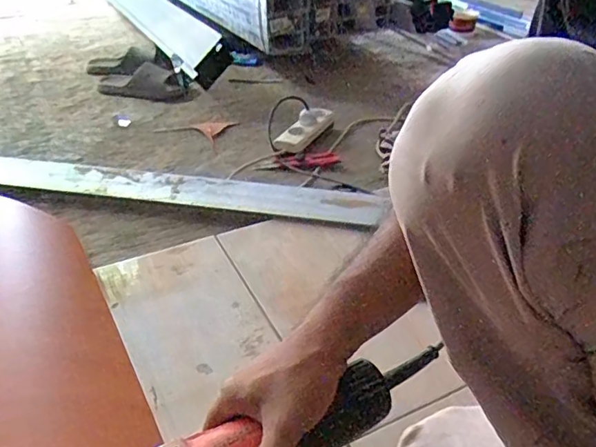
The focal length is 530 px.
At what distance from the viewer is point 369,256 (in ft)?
1.44

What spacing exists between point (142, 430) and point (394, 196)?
359mm

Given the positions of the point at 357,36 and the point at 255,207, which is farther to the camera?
the point at 357,36

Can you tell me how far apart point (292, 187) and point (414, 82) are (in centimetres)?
66.4

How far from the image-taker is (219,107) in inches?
51.25

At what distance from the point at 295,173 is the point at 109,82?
68.0 centimetres

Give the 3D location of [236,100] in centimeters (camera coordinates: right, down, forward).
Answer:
(-15.6, -31.1, 134.8)

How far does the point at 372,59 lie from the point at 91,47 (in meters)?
0.87

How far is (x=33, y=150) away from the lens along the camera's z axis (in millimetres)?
1085

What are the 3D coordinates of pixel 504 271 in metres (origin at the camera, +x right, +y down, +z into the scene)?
(0.107, 0.025, 0.276)

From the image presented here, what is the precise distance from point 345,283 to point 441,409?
9.44 inches

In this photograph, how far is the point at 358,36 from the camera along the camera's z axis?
4.977 ft

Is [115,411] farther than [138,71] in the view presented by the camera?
No

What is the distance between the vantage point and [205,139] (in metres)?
1.14

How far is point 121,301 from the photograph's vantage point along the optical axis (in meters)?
0.71

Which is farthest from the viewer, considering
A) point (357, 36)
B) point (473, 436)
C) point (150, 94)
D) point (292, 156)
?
point (357, 36)

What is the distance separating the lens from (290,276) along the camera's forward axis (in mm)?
755

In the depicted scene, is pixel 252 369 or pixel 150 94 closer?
pixel 252 369

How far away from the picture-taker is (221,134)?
1.16 metres

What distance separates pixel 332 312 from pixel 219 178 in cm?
57.7

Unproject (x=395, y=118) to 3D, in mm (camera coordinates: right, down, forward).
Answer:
(220, -237, 1202)

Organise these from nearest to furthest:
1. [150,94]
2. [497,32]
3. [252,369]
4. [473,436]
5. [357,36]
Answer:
1. [252,369]
2. [473,436]
3. [150,94]
4. [357,36]
5. [497,32]

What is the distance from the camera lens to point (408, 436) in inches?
21.14
